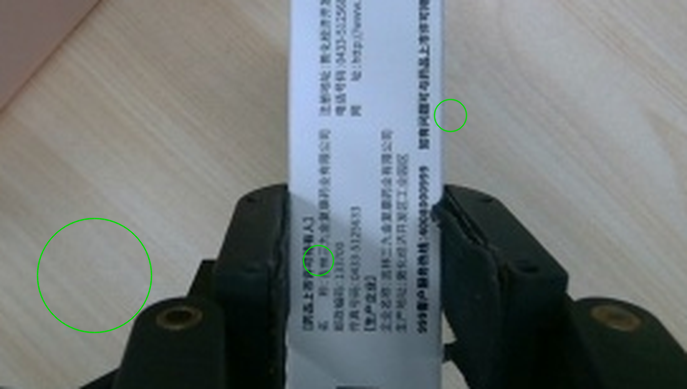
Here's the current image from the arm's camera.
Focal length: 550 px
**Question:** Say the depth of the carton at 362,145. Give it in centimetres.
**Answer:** Somewhere near 9.0 cm.

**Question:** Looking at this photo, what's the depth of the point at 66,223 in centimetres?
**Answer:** Approximately 19.0 cm.

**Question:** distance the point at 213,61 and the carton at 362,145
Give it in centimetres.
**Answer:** Straight line: 12.0 cm.

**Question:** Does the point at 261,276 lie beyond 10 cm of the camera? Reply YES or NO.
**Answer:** NO.

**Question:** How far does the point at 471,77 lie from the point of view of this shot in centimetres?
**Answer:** The point at 471,77 sits about 19.7 cm away.

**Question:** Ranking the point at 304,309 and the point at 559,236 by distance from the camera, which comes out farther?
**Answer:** The point at 559,236 is more distant.

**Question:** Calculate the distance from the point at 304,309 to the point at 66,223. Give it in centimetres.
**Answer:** 13.6 cm or so.

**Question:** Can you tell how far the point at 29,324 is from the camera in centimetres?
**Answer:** Roughly 19.0 cm.

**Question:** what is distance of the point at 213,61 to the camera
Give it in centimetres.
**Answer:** About 19.3 cm from the camera.

